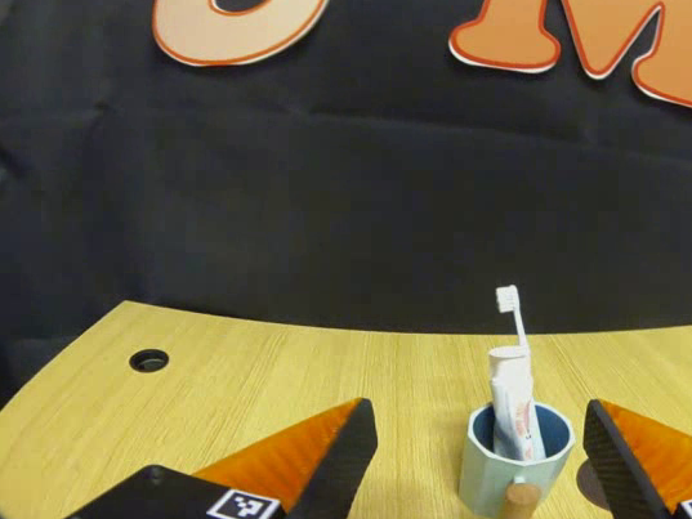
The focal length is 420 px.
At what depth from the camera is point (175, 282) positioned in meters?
0.63

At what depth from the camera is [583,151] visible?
423 mm

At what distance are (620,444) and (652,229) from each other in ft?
1.68

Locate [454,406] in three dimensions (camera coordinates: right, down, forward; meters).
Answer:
(0.115, 0.196, 0.441)

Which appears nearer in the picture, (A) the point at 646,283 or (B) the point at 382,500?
(B) the point at 382,500

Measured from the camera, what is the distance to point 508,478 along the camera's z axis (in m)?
0.24

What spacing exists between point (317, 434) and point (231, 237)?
0.48 meters

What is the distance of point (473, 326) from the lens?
0.57m

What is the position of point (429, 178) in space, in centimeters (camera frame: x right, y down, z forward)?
(9.9, -11.1, 47.9)

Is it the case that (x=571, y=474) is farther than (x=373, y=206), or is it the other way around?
(x=373, y=206)

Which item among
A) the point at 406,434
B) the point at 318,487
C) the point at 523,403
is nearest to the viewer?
the point at 318,487

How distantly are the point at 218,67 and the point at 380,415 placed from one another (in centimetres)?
50.5

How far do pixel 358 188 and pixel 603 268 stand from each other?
0.36m

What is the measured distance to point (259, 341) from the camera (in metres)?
0.58

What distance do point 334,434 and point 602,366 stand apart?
1.646ft

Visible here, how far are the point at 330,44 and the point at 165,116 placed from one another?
0.25 metres

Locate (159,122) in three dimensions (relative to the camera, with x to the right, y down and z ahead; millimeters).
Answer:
(-274, -199, 505)

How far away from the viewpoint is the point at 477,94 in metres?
0.42

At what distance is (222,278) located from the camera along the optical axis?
0.61 m

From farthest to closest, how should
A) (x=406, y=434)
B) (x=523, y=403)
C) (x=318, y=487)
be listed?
1. (x=406, y=434)
2. (x=523, y=403)
3. (x=318, y=487)

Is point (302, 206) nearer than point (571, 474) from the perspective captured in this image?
No

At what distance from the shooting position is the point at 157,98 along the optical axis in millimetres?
489

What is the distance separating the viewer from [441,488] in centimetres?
32.5
